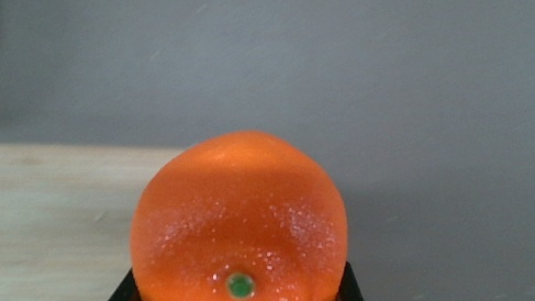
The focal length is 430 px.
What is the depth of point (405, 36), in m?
0.28
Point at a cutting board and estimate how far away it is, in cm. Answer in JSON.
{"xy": [21, 225], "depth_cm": 24.4}
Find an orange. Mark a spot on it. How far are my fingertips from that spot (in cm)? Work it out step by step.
Where the fingertips would meet: at (241, 281), depth ~ 16.4 cm
Orange: at (238, 230), depth ~ 11.9 cm
Forward = object depth - fingertip depth = 11.9 - 16.4 = -4.5 cm
Right of the fingertips ~ 0.2 cm
Down from the fingertips ~ -3.1 cm
Total distance = sqrt(forward**2 + right**2 + down**2) = sqrt((-4.5)**2 + 0.2**2 + (-3.1)**2) = 5.5 cm
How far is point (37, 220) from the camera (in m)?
0.24
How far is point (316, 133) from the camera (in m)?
0.27
